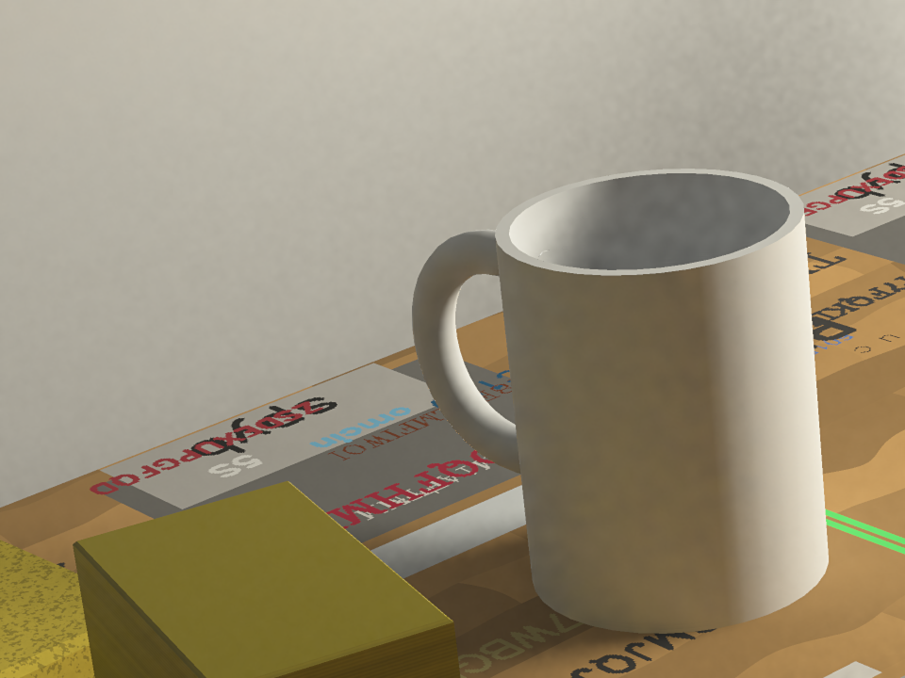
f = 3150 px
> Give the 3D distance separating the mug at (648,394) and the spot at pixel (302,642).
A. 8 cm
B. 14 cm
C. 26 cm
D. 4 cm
B. 14 cm
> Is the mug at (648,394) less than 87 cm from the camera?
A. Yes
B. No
A. Yes
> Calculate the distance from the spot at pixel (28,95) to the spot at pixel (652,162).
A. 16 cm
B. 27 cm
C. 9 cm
B. 27 cm
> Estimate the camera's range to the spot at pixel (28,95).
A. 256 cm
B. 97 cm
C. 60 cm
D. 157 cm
B. 97 cm
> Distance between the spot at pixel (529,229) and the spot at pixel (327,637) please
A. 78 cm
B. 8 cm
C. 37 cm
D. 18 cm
D. 18 cm
